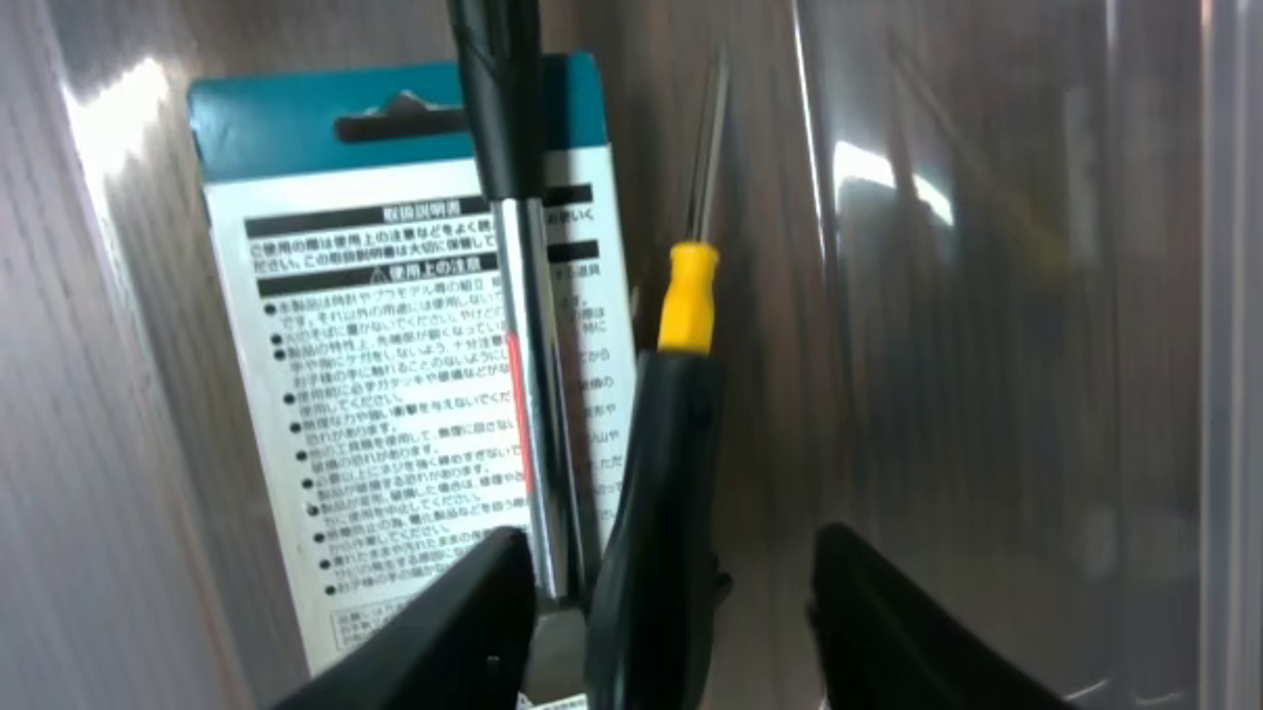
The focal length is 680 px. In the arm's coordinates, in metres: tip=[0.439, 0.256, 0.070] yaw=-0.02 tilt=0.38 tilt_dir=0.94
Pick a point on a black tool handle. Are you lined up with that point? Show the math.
Black tool handle: at (504, 122)
Where the gripper would land: (609, 465)
Gap right in the picture ≈ -0.020 m
Gap up in the picture ≈ 0.068 m
Picture right, in the arm's axes = (cos(yaw), sin(yaw)) = (cos(-0.02), sin(-0.02)) = (1.000, -0.020)
Picture up, in the arm's axes = (-sin(yaw), cos(yaw)) = (0.020, 1.000)
Move = gap right × picture right + gap up × picture up = -0.020 × (1.000, -0.020) + 0.068 × (0.020, 1.000) = (-0.019, 0.068) m
New position = tip + move = (0.439, 0.256) + (-0.019, 0.068) = (0.420, 0.324) m
Length of the move = √((-0.019)² + 0.068²) = 0.071 m
Lined up (within 0.02 m)? 0.071 ≥ 0.02, so no
